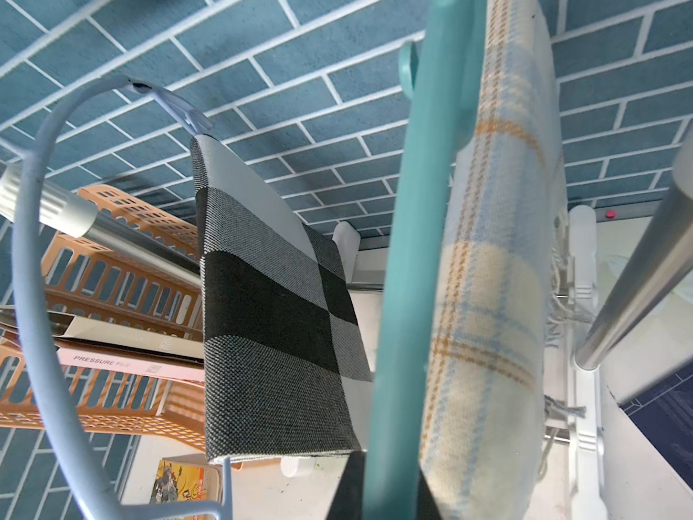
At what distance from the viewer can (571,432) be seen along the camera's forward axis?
32.6 cm

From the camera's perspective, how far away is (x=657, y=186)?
0.388 m

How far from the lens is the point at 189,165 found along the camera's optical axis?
52.1 centimetres

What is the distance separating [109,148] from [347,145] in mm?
357

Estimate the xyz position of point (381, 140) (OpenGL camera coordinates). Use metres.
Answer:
(0.046, 0.139, -0.412)

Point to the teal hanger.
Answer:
[406, 279]

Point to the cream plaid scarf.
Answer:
(491, 304)

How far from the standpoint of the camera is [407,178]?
0.213ft

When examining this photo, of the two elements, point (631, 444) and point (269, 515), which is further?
point (269, 515)

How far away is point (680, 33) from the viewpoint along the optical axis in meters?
0.248

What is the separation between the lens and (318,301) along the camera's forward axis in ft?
1.091

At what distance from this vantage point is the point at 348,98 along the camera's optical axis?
1.201 feet

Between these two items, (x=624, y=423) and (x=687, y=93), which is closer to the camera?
(x=687, y=93)

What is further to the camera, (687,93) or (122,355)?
(122,355)

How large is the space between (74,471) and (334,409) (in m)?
0.192

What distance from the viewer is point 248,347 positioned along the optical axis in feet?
0.755

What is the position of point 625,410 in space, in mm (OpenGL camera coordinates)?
(321, -161, -333)

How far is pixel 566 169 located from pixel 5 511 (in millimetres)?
1002

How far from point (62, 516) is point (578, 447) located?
880 mm
